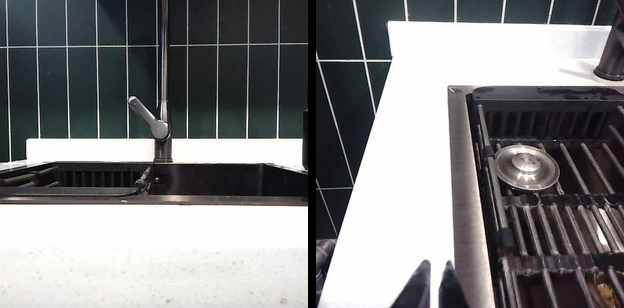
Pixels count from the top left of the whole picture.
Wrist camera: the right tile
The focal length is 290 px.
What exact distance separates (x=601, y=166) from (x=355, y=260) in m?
0.35

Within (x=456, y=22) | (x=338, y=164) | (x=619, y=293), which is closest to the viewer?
(x=619, y=293)

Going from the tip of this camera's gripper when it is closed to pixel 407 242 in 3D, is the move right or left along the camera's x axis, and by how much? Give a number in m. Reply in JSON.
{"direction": "left", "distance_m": 0.036}

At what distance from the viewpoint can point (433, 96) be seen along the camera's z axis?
0.39 m

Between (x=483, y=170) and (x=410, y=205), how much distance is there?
0.10 metres

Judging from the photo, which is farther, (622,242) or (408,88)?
(408,88)

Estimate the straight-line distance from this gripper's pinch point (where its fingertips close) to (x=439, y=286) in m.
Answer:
0.11

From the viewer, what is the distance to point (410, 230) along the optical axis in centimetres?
22.5

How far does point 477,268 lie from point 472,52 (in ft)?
1.28

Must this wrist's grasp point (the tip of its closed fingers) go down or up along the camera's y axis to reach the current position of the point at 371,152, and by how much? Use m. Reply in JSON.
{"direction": "up", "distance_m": 0.040}

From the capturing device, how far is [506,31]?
480mm

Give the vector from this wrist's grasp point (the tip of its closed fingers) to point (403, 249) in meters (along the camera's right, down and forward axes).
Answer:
(-0.038, 0.031, 0.117)

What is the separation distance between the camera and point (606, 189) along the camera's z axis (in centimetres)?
37.1

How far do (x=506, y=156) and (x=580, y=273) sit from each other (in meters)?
0.17

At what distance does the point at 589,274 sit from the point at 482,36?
380 millimetres

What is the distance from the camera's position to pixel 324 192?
670 millimetres

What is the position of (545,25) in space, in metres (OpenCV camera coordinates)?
(0.125, -0.214, 0.488)

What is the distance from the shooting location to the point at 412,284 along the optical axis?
83 millimetres

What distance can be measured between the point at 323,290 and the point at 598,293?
0.773 ft

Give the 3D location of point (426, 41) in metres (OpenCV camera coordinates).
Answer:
(-0.071, -0.185, 0.479)

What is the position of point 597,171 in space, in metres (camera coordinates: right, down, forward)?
(0.170, 0.024, 0.392)

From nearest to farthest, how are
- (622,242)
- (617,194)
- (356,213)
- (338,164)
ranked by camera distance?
(356,213), (622,242), (617,194), (338,164)

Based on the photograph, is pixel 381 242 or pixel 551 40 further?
pixel 551 40

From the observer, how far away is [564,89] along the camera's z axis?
41.6 cm

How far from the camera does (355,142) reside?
59.5 cm

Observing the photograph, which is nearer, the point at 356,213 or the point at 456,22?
the point at 356,213

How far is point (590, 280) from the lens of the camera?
278 millimetres
